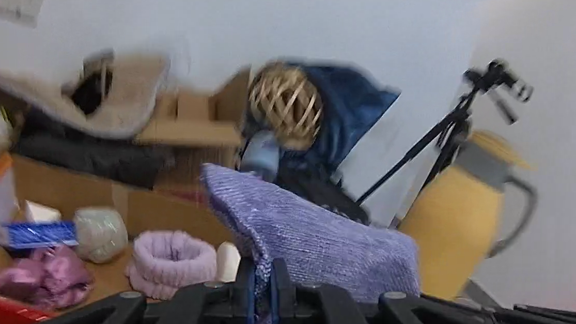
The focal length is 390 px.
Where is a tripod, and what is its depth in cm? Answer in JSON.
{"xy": [522, 90], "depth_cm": 101.9}
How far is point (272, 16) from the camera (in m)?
0.965
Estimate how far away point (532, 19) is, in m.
1.860
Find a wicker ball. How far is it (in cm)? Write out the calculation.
Position in the image: (284, 102)
Endpoints: (258, 73), (317, 133)
Size in the image = √((317 - 258)² + (133 - 73)²) = 84 px
Real size ≈ 21.0 cm
Depth = focal length × real size / size in the image = 390 × 21.0 / 84 = 97.5 cm
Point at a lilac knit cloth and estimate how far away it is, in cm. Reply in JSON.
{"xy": [321, 246], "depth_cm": 16.3}
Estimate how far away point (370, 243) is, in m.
0.174
